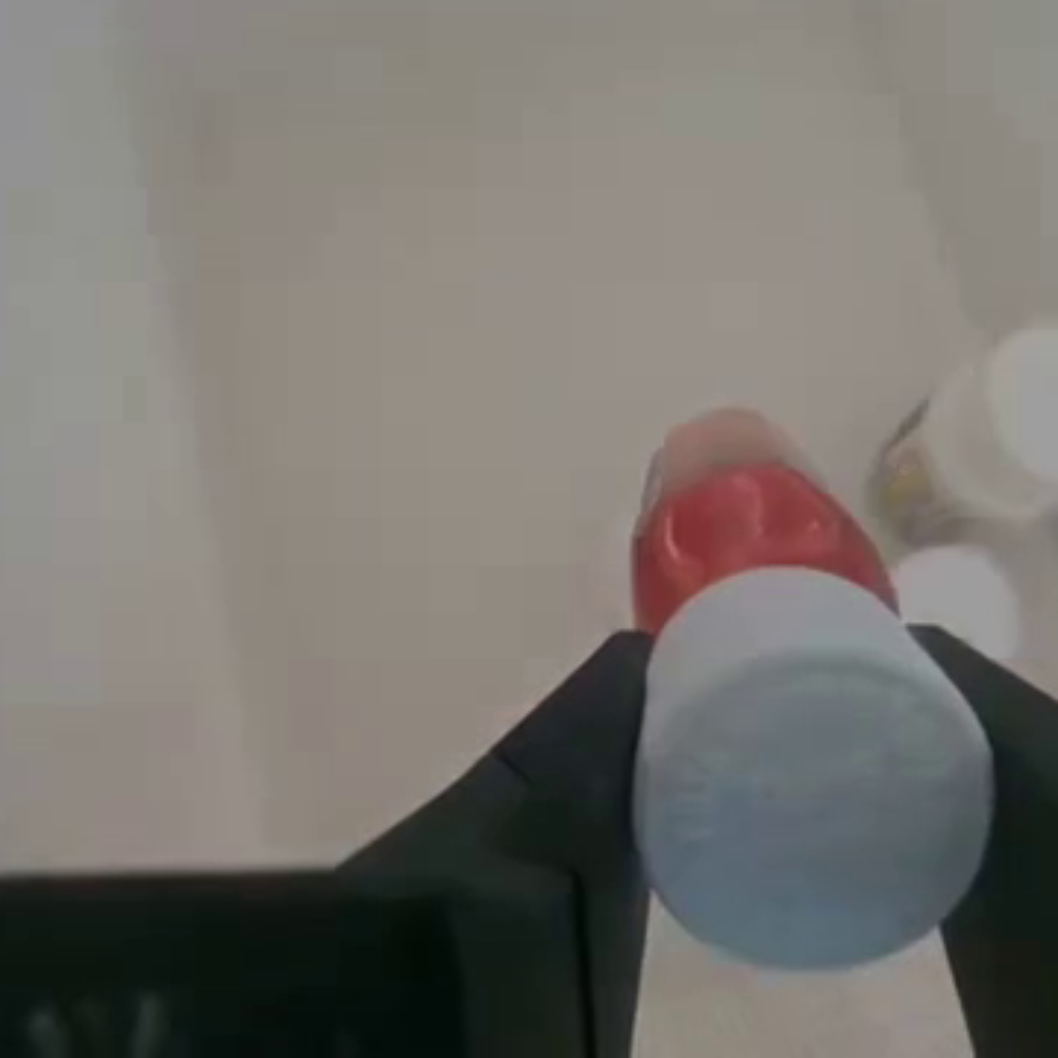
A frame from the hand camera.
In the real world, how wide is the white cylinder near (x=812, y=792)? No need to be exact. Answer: The width of the white cylinder near (x=812, y=792) is 0.03 metres.
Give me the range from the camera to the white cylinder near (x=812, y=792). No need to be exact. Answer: Looking through the camera, the white cylinder near (x=812, y=792) is about 0.08 metres away.
